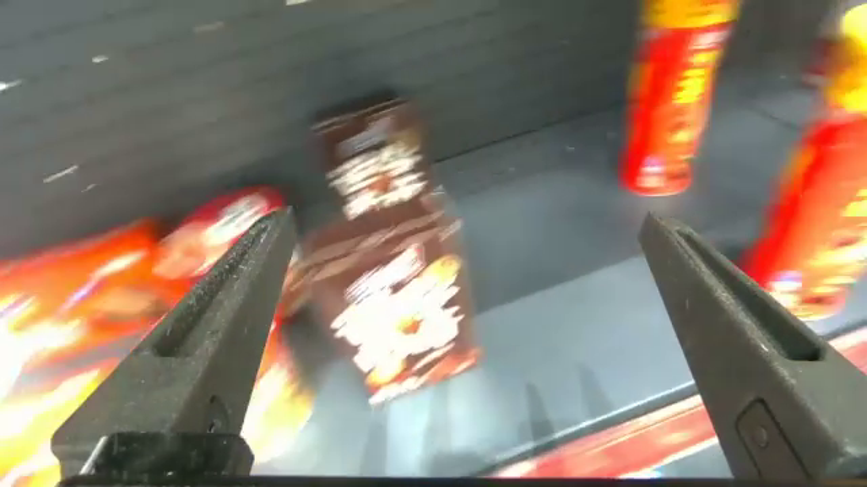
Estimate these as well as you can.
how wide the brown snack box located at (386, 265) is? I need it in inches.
About 3.6 in.
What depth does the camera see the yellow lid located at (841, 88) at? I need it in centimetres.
About 24.3 cm.
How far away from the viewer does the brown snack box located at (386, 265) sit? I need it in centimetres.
About 25.3 cm.
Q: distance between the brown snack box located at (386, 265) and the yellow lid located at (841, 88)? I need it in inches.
About 10.6 in.
